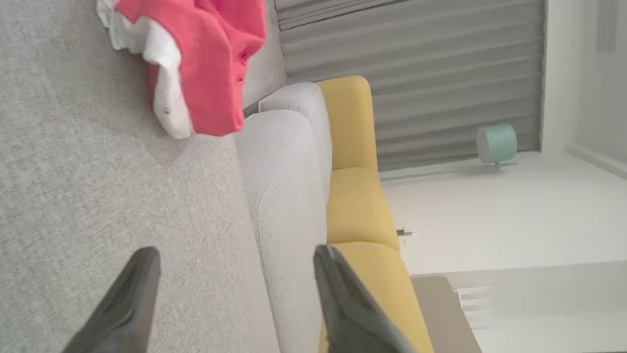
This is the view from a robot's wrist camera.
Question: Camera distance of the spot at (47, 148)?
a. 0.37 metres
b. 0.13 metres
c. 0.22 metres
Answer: b

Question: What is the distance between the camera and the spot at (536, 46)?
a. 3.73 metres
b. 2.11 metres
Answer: a

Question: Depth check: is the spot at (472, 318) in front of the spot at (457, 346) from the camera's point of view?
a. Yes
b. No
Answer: b

